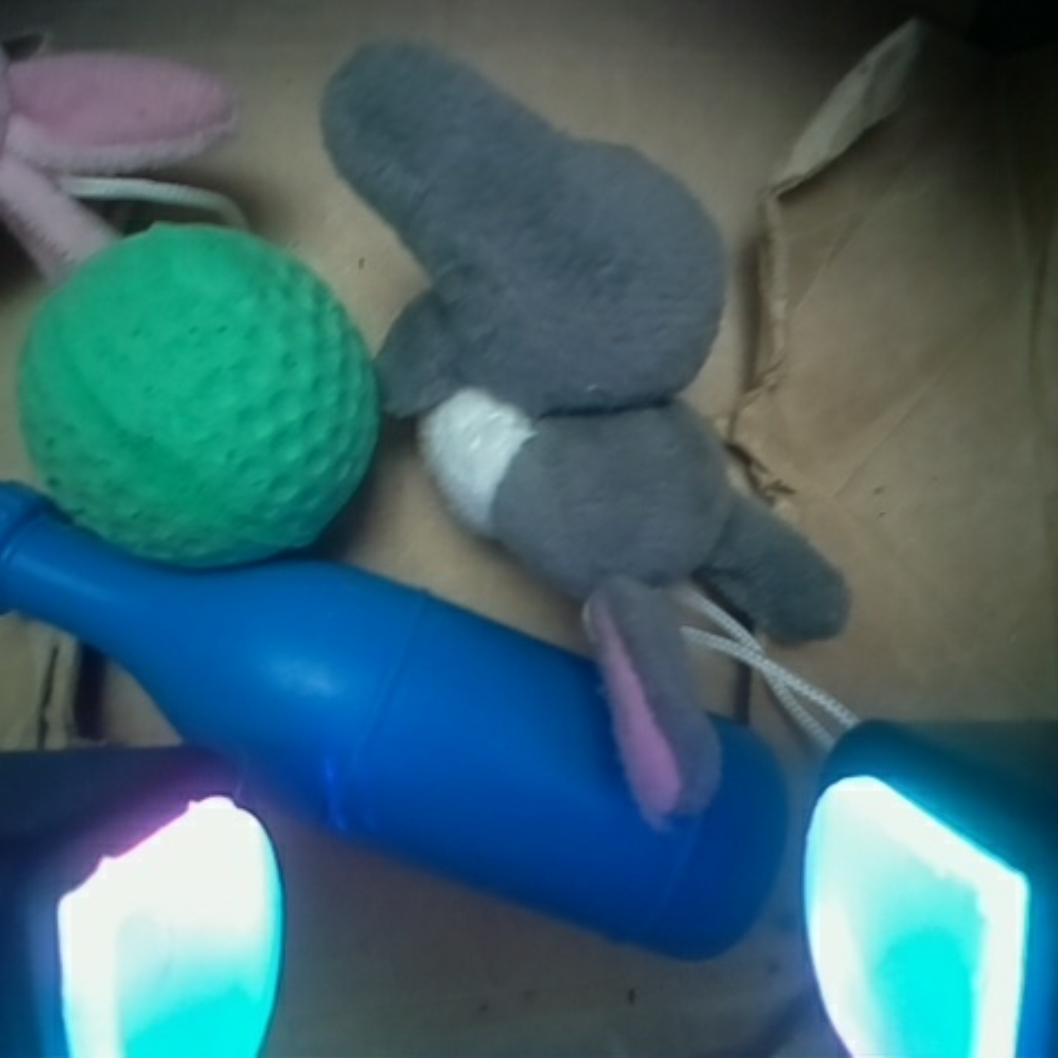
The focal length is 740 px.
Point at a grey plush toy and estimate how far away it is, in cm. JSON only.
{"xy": [553, 321], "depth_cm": 8.3}
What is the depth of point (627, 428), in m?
0.089
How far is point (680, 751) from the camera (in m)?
0.077
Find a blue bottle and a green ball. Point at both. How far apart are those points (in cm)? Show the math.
Blue bottle: pixel (397, 716), depth ≈ 8.4 cm
Green ball: pixel (199, 395), depth ≈ 7.6 cm
Offset across the image ≈ 4.0 cm
Depth offset = 8.4 - 7.6 = 0.8 cm
Distance = √(offset across the image² + depth offset²) = √(4.0² + 0.8²) = 4.1 cm
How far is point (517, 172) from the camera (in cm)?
7.8
